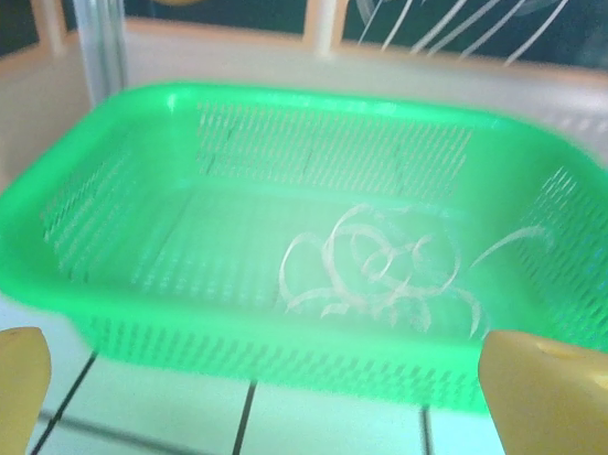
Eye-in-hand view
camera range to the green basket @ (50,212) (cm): 25.8
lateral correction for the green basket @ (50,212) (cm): left: 12.5
